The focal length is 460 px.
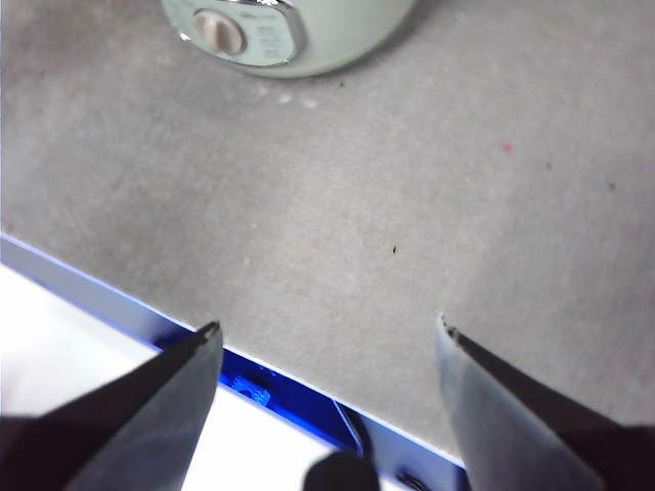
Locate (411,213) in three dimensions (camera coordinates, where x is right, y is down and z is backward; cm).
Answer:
(6.4, -2.6, -38.7)

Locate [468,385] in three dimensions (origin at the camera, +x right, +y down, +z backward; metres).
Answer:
(0.031, 0.033, -0.108)

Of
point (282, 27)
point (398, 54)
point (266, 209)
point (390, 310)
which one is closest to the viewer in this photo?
point (282, 27)

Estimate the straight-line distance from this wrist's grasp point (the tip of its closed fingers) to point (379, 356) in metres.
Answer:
0.246

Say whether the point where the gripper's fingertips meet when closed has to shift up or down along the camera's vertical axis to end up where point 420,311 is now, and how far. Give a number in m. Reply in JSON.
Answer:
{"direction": "down", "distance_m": 0.024}

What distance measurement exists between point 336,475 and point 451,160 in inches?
12.30

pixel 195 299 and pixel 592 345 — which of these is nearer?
pixel 592 345

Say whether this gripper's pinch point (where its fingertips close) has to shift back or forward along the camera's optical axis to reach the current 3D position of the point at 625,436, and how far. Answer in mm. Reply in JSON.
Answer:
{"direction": "back", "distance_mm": 61}

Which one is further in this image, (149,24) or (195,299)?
(149,24)

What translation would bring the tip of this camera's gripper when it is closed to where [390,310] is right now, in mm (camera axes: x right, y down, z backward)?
(43, 24, -245)

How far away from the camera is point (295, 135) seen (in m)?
0.416

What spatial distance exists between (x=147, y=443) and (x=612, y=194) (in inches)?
15.55

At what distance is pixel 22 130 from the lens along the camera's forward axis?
1.445 ft

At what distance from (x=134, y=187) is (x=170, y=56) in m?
0.135

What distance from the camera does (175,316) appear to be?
383 mm

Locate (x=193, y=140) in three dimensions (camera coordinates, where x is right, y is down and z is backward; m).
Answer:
(-0.130, -0.095, -0.423)

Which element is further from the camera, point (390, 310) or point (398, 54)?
point (398, 54)

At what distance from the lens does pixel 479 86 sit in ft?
1.347

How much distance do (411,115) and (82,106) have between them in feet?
1.018

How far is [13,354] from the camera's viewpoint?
15.38 inches

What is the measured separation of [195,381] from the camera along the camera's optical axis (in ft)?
0.346

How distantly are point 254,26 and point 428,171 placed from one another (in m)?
0.179

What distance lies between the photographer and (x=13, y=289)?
407 mm

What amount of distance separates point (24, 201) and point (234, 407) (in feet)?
0.885

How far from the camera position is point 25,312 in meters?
0.400

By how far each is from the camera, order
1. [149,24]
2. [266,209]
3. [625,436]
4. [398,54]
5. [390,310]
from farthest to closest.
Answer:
[149,24] → [398,54] → [266,209] → [390,310] → [625,436]

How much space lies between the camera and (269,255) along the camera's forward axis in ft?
1.278
